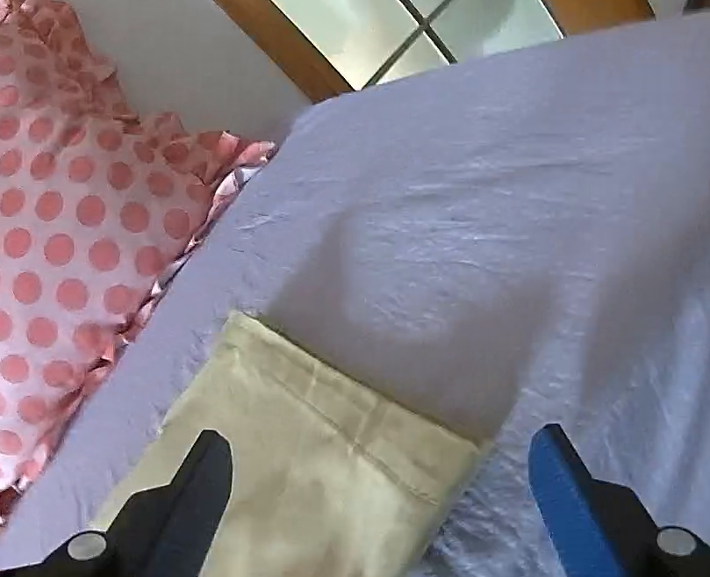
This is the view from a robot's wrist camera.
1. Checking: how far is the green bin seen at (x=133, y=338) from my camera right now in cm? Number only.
Can't see any green bin
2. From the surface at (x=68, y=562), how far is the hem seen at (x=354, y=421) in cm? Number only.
12.3
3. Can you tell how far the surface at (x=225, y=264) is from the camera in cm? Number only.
39.4
